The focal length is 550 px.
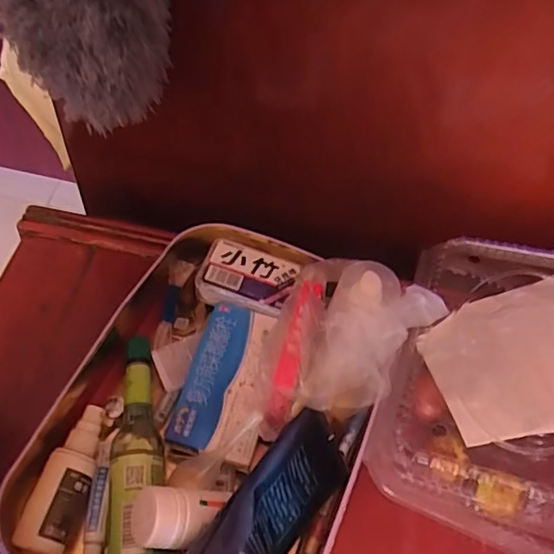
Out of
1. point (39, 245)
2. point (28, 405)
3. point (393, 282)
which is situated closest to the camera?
point (393, 282)

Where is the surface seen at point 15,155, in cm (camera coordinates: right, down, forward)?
(-71.0, -32.8, 144.7)

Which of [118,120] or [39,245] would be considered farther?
[39,245]

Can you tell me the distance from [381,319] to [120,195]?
0.333 m

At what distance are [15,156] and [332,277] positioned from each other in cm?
131.6

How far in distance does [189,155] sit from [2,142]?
1162mm

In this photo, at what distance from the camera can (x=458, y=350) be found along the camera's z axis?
0.455 meters

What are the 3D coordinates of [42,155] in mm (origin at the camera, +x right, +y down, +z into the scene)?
(-631, -325, 1440)

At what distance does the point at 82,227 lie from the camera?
1.712ft

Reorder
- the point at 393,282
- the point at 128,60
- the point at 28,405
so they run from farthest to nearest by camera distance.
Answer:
the point at 28,405 > the point at 393,282 > the point at 128,60

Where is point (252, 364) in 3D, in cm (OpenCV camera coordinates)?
(-2.0, 6.8, 42.6)

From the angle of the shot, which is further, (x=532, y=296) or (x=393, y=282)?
(x=532, y=296)

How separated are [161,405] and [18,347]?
5.46 inches

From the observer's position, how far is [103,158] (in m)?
0.536

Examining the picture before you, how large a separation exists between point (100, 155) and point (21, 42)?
0.207 meters

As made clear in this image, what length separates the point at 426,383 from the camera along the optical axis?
1.453 ft

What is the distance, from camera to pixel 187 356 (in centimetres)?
45.1

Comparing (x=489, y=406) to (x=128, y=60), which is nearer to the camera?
(x=128, y=60)

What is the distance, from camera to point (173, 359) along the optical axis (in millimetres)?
445

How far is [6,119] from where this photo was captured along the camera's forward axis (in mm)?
1429

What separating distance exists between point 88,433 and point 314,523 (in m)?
0.176

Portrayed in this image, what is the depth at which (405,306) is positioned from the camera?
0.369 meters

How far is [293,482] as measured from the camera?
14.38 inches
